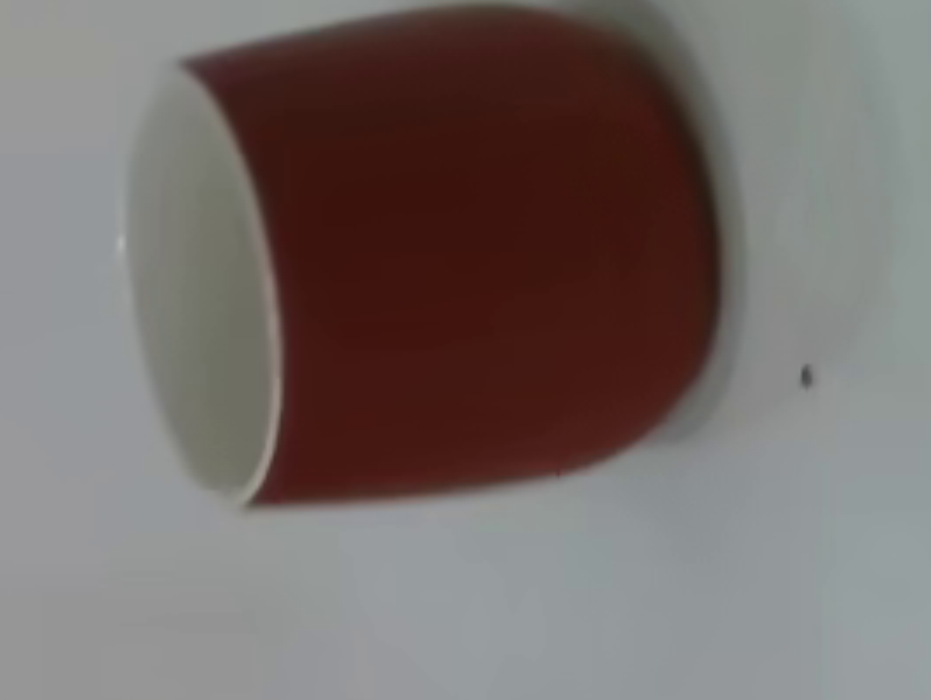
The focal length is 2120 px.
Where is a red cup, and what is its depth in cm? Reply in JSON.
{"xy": [425, 236], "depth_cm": 35.6}
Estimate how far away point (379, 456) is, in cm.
36.8
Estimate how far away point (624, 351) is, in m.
0.383
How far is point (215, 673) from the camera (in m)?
0.666
